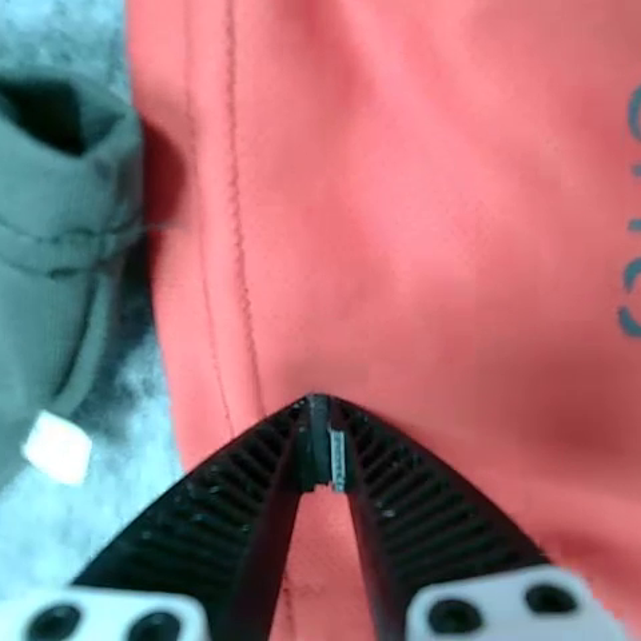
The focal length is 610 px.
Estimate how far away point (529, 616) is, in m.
0.073
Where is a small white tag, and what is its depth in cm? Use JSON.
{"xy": [55, 448], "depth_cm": 11.7}
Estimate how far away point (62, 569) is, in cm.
14.1
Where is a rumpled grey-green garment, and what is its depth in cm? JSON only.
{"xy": [22, 267], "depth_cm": 8.3}
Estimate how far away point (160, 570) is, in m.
0.081
